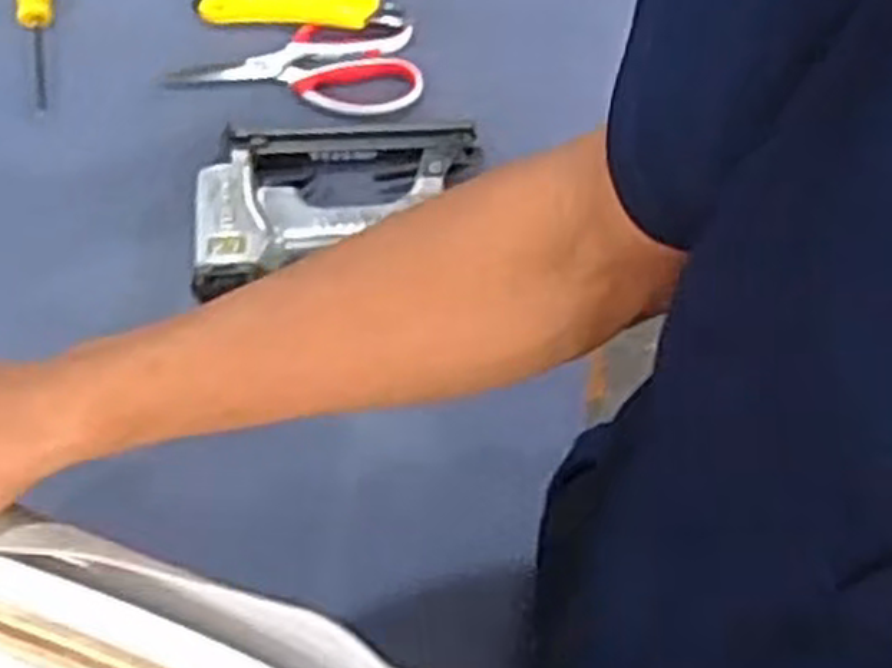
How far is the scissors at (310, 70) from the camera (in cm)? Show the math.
Edges: (166, 85), (421, 68)
Actual span across the view ≈ 19.1 cm
Span in pixels = √((421 - 166)² + (85 - 68)²) = 256 px
Focal length ≈ 1100 px
Distance = focal length · actual span / span in pixels = 1100 · 19.1 / 256 = 82.1 cm
